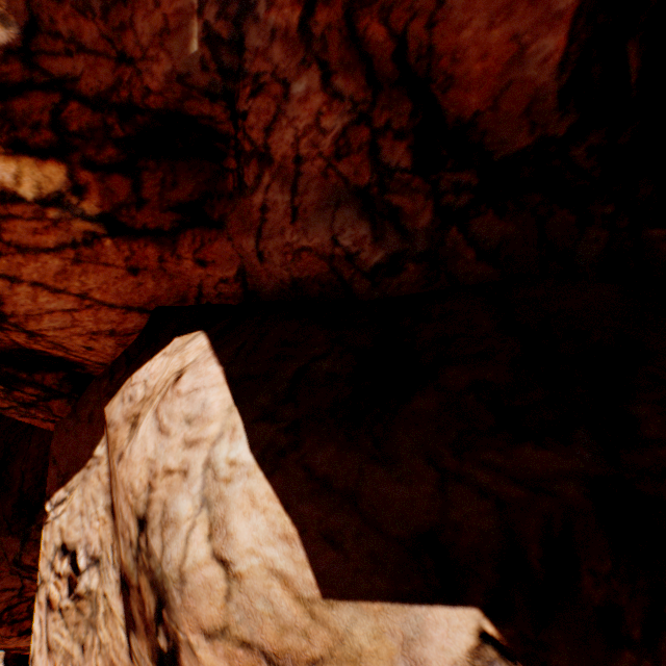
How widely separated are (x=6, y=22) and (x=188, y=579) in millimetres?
6839

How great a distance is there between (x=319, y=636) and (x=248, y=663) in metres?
0.87

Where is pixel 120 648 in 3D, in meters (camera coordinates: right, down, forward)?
(-3.09, 4.59, 4.84)

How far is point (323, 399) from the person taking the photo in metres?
3.94

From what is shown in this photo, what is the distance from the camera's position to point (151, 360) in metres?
6.13

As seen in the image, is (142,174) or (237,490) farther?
(142,174)

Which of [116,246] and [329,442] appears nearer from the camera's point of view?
[329,442]

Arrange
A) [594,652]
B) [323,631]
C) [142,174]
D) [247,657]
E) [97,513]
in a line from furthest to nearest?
[97,513] > [142,174] > [247,657] > [323,631] > [594,652]

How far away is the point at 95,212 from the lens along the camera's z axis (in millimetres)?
4961

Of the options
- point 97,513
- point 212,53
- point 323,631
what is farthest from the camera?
point 97,513

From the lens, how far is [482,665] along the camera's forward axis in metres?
2.62

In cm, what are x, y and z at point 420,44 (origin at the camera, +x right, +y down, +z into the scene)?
(95, -313, 361)

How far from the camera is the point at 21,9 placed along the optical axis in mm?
4016

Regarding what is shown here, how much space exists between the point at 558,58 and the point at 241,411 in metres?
5.14

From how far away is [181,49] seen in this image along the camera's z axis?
160 inches

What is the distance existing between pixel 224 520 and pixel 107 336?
185 inches

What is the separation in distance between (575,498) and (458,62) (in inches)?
175

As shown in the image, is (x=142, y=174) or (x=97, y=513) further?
(x=97, y=513)

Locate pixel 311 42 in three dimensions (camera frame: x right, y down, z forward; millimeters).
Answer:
(-248, -3388, 3879)

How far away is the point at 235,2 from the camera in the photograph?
379 centimetres

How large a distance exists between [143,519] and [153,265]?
3.89 m

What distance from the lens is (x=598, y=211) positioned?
433cm

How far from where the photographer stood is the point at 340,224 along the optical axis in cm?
470
